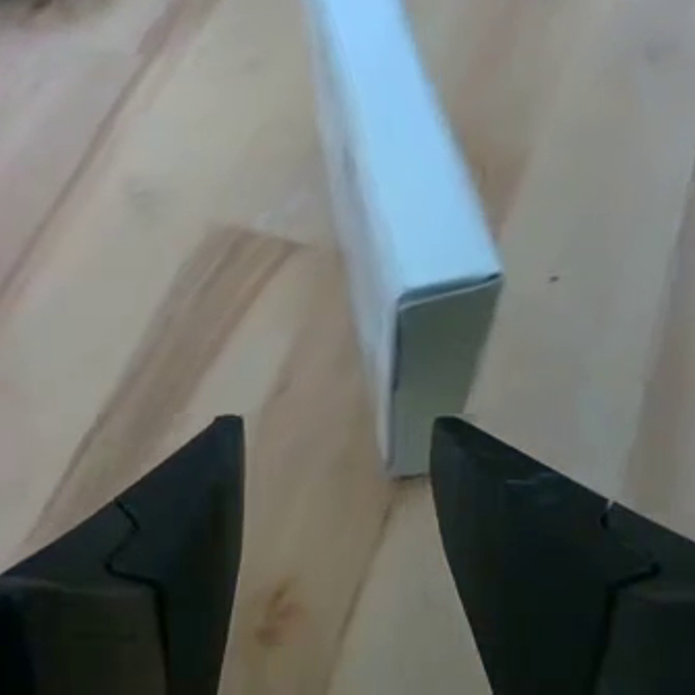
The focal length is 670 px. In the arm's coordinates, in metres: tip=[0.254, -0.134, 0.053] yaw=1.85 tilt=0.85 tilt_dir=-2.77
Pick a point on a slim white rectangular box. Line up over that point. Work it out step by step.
Slim white rectangular box: at (394, 220)
Spot straight below the gripper: (348, 528)
Error right in the picture ≈ 0.009 m
Error up in the picture ≈ 0.025 m
Picture right, in the arm's axes = (cos(yaw), sin(yaw)) = (cos(1.85), sin(1.85)) = (-0.276, 0.961)
Picture up, in the arm's axes = (-sin(yaw), cos(yaw)) = (-0.961, -0.276)
Move = error right × picture right + error up × picture up = 0.009 × (-0.276, 0.961) + 0.025 × (-0.961, -0.276) = (-0.027, 0.002) m
New position = tip + move = (0.254, -0.134) + (-0.027, 0.002) = (0.227, -0.132) m
Distance to move = √((-0.027)² + 0.002²) = 0.027 m
Lined up before the move (within 0.02 m)? 0.027 ≥ 0.02, so no
